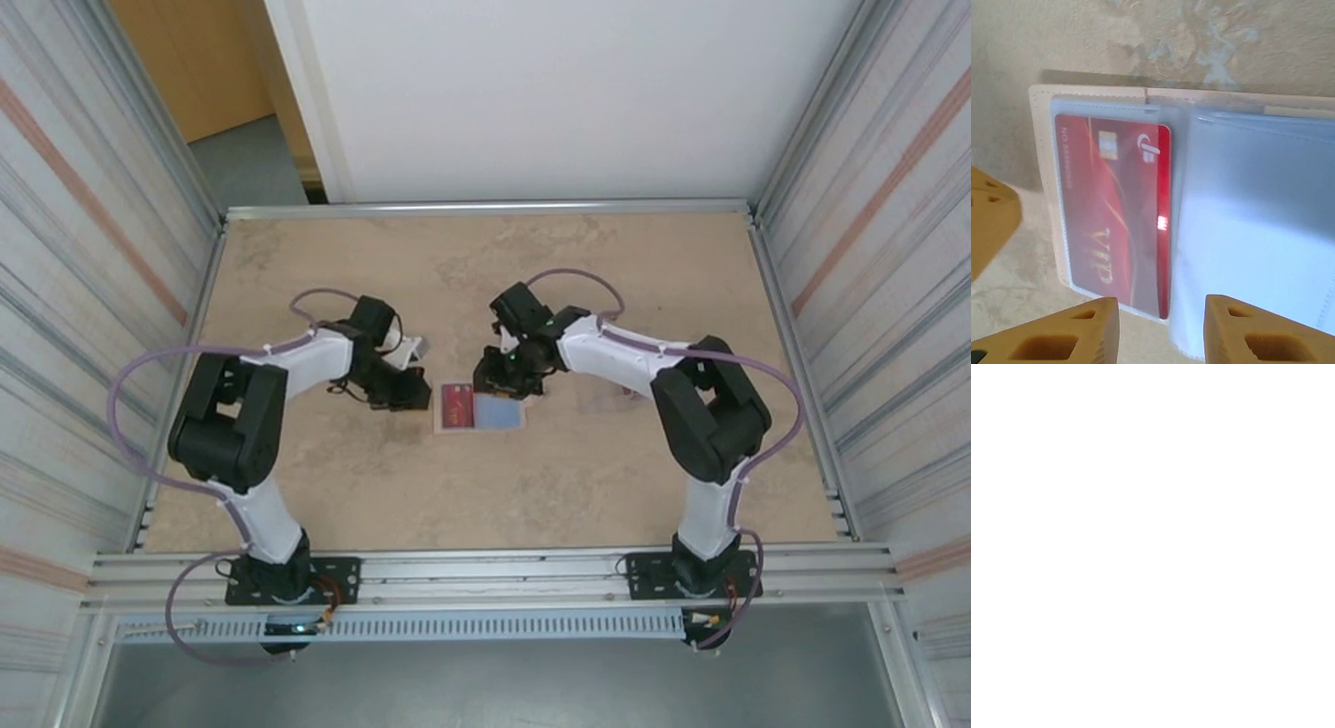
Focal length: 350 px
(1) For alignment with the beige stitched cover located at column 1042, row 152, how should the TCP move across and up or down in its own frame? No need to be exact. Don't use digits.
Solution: left by six centimetres, up by one centimetre
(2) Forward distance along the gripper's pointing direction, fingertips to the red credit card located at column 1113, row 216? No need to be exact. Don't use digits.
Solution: six centimetres
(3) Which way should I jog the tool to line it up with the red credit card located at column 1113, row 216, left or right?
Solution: left
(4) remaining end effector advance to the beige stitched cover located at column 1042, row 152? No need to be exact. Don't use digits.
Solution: nine centimetres
